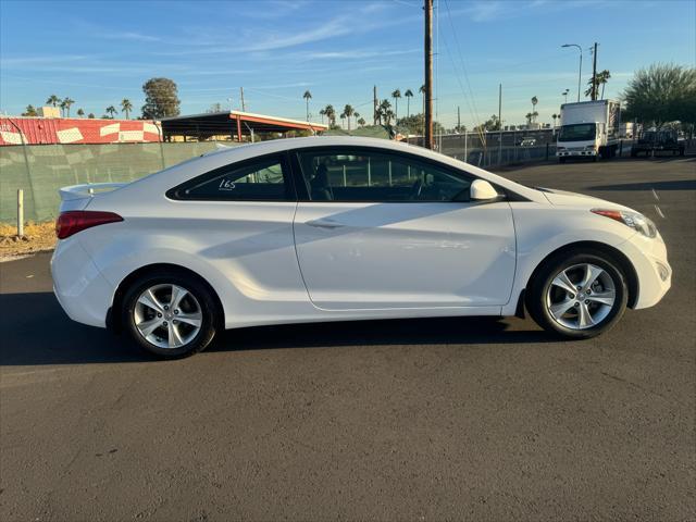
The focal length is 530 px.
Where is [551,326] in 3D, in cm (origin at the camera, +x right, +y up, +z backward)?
(158, -51, -408)

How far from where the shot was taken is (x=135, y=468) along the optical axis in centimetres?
279

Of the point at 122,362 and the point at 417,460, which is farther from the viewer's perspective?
the point at 122,362

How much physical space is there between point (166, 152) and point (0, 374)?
13406 millimetres

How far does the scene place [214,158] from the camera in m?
4.03

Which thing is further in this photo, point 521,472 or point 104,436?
point 104,436

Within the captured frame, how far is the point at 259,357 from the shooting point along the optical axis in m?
4.12

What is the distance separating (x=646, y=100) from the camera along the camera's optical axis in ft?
182

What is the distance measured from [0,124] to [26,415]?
1379 inches

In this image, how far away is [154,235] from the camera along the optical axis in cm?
388

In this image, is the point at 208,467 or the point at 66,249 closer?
the point at 208,467

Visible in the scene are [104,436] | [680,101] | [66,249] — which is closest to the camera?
[104,436]

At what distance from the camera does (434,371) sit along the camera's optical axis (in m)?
3.74

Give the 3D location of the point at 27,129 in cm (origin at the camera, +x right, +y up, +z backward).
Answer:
(-2050, 839, -3372)

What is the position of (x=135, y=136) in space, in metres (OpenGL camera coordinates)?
(-16.39, 9.60, -40.62)

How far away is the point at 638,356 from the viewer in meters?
3.88

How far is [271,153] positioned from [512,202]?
1860 millimetres

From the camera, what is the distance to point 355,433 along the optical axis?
302cm

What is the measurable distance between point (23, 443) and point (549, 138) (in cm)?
6318

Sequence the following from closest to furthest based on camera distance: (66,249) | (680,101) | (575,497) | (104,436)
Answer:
(575,497) < (104,436) < (66,249) < (680,101)

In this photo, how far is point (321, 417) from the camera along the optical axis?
3221 millimetres

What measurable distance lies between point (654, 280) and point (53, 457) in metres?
4.24

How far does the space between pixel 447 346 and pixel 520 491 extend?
173cm
